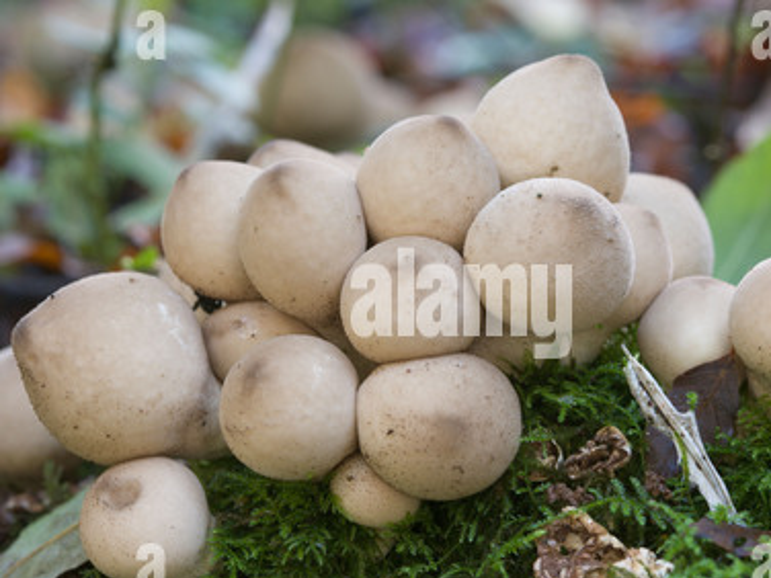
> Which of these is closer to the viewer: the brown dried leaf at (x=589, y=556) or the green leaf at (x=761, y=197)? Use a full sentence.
Comparing the brown dried leaf at (x=589, y=556) with the green leaf at (x=761, y=197), the nearer to the camera is the brown dried leaf.
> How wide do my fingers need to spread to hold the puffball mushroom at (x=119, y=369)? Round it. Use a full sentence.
The breadth of the puffball mushroom at (x=119, y=369) is about 3 cm.
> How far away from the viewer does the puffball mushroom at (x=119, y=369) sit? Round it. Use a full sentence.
The z-distance from the camera to the puffball mushroom at (x=119, y=369) is 23 cm.
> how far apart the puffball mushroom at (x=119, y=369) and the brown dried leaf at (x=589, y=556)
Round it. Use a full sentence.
The puffball mushroom at (x=119, y=369) and the brown dried leaf at (x=589, y=556) sit about 8 cm from each other.
